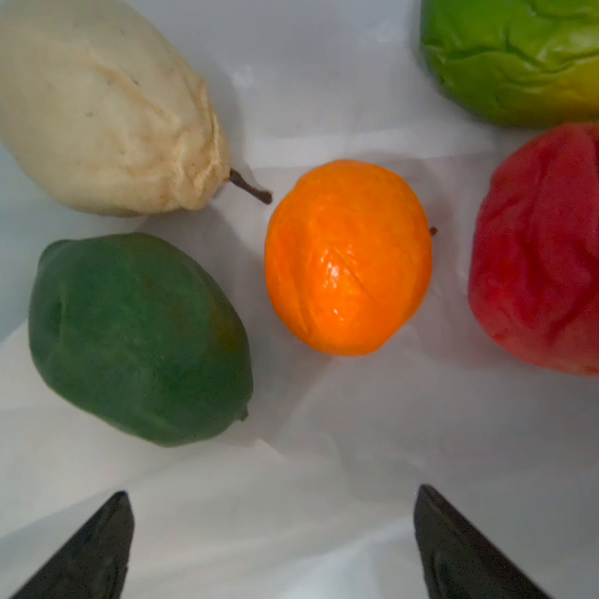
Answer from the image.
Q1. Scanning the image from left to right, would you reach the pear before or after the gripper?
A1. Before

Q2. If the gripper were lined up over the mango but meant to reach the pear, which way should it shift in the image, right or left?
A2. Left

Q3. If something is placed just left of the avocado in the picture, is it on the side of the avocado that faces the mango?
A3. No

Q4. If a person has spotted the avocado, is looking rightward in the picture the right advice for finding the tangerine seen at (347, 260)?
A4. Yes

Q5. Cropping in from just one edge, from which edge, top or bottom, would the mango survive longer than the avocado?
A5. Bottom

